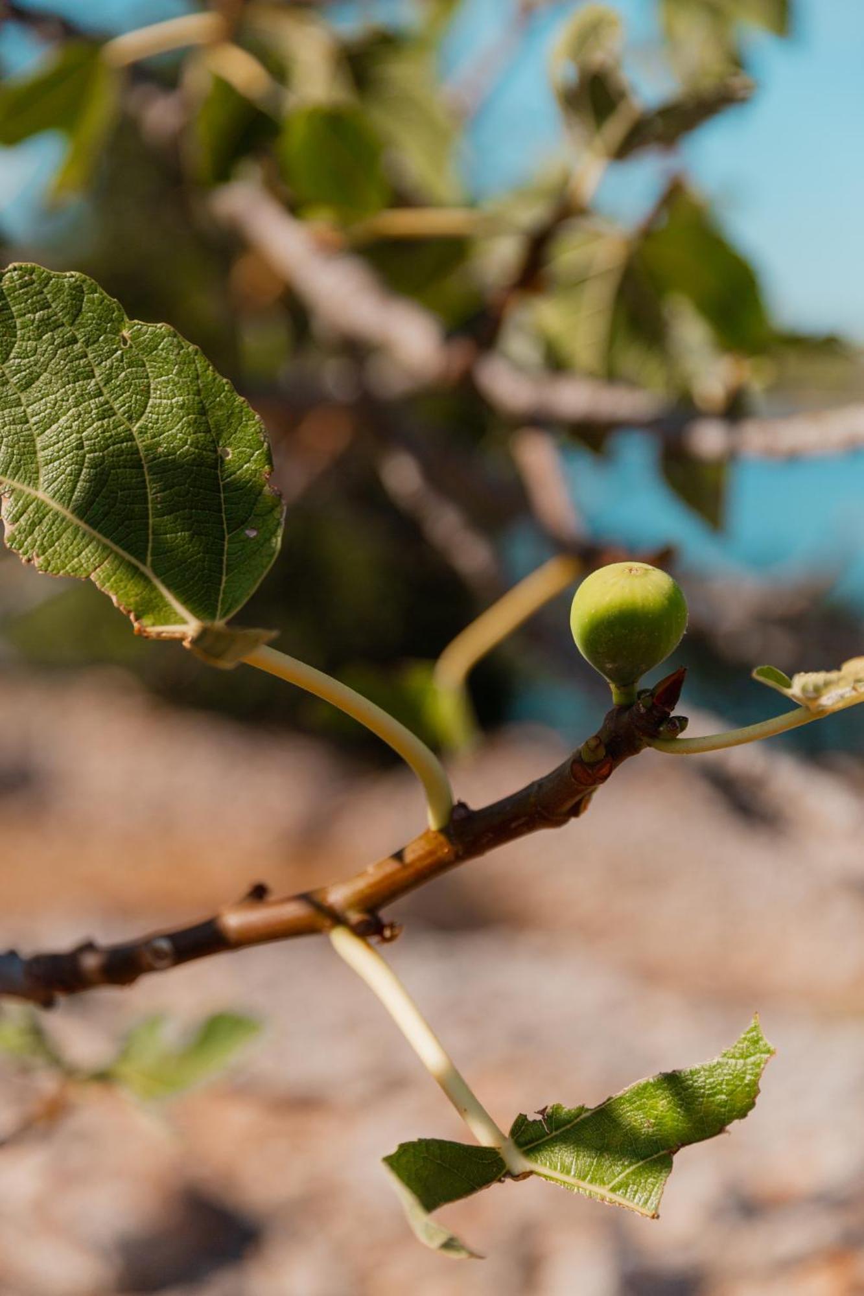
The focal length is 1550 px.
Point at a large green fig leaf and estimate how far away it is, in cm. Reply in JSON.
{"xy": [590, 1142], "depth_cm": 28.9}
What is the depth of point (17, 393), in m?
0.280
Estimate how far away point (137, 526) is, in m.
0.293
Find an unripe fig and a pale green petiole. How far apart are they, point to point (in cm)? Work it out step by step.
Unripe fig: pixel (627, 622), depth ≈ 26.6 cm
Pale green petiole: pixel (423, 1041), depth ≈ 28.7 cm
Offset across the image ≈ 8.5 cm
Depth offset = 28.7 - 26.6 = 2.1 cm
Straight-line distance = √(offset across the image² + depth offset²) = √(8.5² + 2.1²) = 8.8 cm
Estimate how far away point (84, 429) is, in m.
0.287
